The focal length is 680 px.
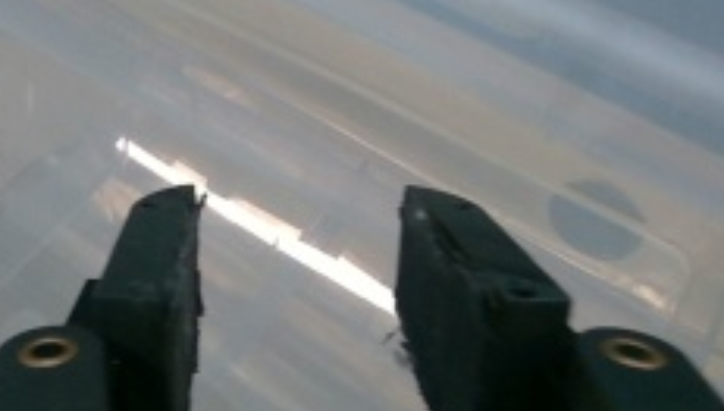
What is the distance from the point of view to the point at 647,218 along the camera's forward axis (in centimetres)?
38.9

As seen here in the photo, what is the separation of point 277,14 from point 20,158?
19.5 cm

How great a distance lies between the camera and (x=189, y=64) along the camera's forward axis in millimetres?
423

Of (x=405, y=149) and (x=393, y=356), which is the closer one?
(x=393, y=356)

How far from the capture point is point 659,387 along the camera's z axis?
0.223 feet

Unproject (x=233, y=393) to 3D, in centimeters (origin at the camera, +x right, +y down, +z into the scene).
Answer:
(-6.1, 8.9, 31.6)

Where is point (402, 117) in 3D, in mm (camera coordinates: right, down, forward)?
(23, -53, 422)

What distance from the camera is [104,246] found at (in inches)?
13.56

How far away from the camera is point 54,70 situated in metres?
0.407

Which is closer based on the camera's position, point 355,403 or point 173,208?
point 173,208

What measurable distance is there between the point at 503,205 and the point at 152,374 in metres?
0.331

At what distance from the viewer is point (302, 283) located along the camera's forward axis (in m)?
0.352

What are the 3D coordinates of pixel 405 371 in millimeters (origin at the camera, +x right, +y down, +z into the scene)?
(20, 79, 335)

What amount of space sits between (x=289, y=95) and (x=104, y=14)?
143mm

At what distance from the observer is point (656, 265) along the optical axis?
37.4cm

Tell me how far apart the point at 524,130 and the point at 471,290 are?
36.4 centimetres

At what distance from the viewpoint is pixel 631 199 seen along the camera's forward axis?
39.4 centimetres

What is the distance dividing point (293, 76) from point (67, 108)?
141 mm

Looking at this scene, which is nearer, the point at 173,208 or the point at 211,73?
the point at 173,208

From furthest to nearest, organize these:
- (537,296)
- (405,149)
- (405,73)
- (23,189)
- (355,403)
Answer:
1. (405,73)
2. (405,149)
3. (23,189)
4. (355,403)
5. (537,296)

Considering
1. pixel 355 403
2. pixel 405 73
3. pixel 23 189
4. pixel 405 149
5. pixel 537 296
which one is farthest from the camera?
pixel 405 73

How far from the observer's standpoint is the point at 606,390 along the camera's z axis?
0.215 ft
